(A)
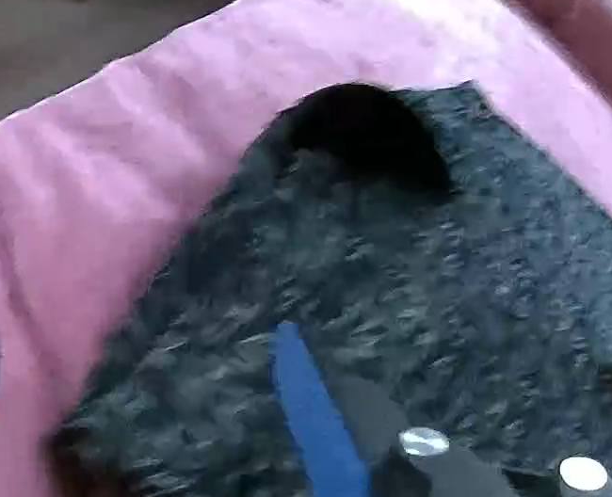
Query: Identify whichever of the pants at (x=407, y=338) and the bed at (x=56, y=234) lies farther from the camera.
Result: the pants
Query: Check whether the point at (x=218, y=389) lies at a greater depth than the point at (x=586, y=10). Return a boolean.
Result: false
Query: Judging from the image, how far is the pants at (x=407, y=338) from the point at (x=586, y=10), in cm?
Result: around 109.1 cm
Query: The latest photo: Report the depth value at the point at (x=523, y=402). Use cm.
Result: around 27.8 cm
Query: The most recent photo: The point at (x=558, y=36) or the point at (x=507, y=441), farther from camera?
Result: the point at (x=558, y=36)
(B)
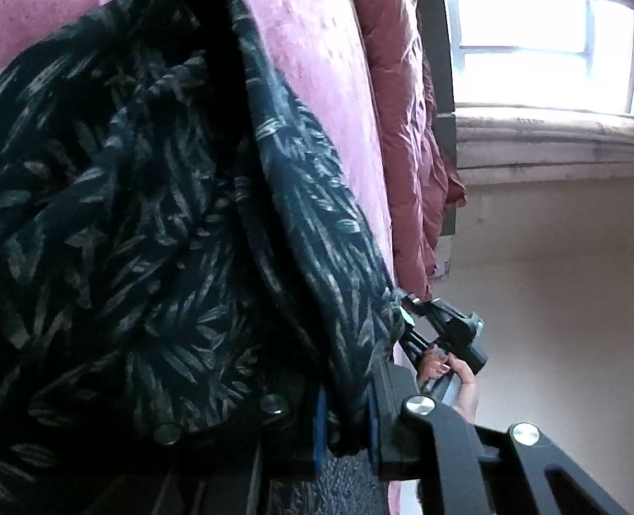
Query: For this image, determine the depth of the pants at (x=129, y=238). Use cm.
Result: around 8.1 cm
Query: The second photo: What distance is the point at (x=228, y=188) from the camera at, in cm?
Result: around 11.0 cm
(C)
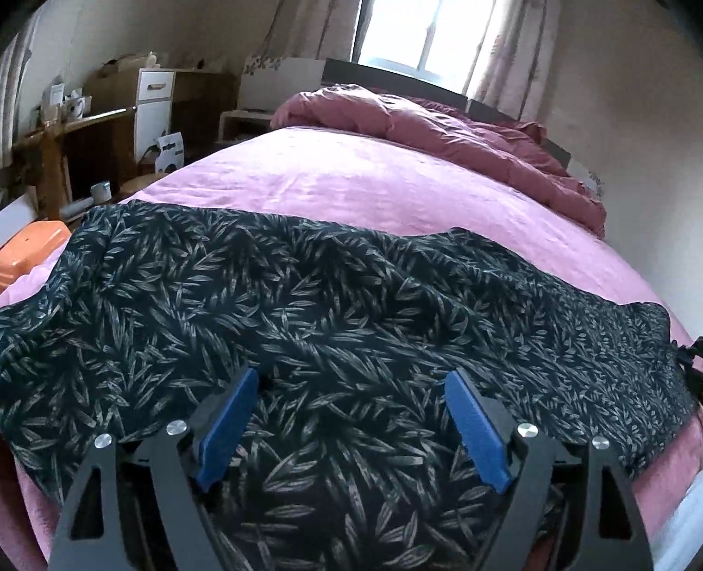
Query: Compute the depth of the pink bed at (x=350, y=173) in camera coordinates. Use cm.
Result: around 44.8 cm
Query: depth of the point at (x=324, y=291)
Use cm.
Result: around 15.8 cm
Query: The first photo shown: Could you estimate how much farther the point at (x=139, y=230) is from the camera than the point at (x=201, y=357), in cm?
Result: around 3.2 cm
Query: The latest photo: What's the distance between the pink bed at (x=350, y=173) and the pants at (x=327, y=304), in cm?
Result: around 35.3 cm
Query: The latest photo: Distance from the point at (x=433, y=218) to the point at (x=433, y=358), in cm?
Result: around 25.8 cm
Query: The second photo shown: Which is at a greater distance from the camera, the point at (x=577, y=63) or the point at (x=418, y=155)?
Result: the point at (x=577, y=63)
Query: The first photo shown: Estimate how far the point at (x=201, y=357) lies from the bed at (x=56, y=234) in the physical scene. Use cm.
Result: around 7.2 cm
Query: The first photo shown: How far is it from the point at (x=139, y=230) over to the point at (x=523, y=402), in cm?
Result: around 20.8 cm
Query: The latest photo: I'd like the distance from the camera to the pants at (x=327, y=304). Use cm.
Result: around 15.5 cm
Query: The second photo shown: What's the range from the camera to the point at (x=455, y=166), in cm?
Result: around 207.8 cm
